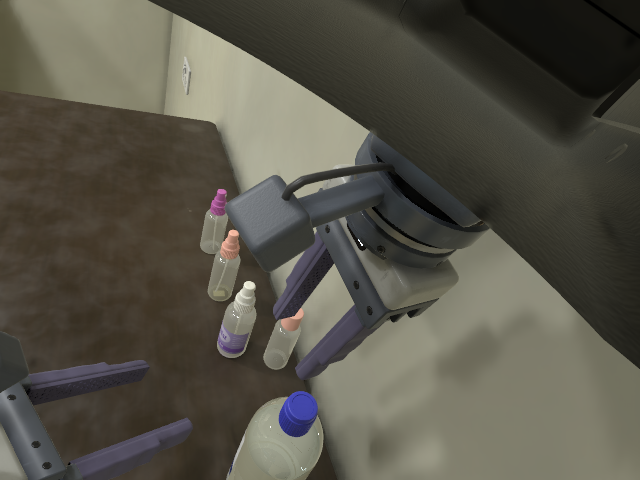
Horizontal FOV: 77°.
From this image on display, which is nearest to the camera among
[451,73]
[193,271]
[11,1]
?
[451,73]

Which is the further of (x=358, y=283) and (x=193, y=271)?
(x=193, y=271)

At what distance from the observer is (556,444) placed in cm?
23.1

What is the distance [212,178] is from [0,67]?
1.690m

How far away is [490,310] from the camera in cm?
27.3

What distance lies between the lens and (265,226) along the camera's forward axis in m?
0.137

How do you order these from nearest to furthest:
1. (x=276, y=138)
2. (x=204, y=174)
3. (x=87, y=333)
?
(x=87, y=333)
(x=276, y=138)
(x=204, y=174)

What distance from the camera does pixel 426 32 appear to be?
0.103 metres

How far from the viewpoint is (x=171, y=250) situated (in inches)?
24.23

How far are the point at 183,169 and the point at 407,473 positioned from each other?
66.0cm

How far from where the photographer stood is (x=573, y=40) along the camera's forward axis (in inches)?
4.23

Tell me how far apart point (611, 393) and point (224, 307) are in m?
0.456

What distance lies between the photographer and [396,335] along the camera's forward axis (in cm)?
36.3

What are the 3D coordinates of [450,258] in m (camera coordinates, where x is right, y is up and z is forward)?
(0.099, -0.014, 0.306)

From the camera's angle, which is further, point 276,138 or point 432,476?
point 276,138

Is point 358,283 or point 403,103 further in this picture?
point 358,283

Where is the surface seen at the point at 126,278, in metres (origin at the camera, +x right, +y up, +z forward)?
(-0.263, -0.052, 0.548)

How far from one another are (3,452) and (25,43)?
2.146 metres

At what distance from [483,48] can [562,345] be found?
18.8 cm

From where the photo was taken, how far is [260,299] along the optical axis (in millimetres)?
596

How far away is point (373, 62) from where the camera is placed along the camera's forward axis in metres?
0.033

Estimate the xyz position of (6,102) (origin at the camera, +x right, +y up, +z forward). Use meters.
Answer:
(-0.607, 0.266, 0.780)
